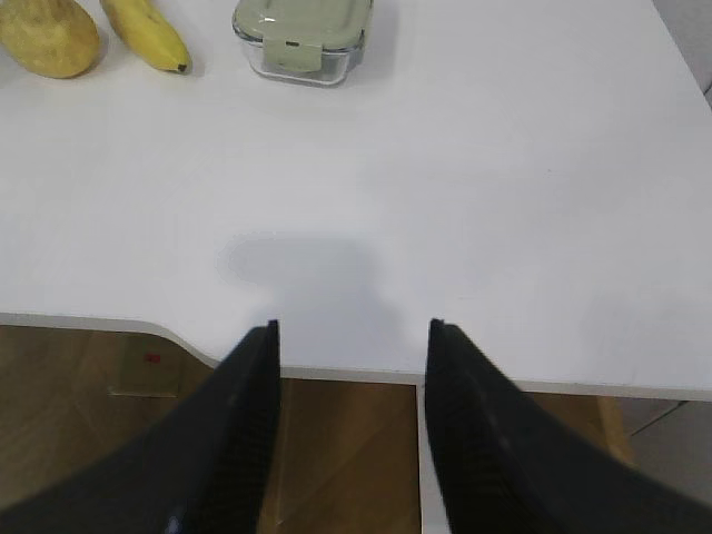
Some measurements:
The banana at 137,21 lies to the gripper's left.
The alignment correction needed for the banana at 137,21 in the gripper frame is 6.6 in left and 2.1 in up.
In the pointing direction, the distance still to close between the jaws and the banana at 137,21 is 15.1 in.
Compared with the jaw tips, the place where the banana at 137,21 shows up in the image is higher.
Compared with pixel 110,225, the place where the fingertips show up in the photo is lower.
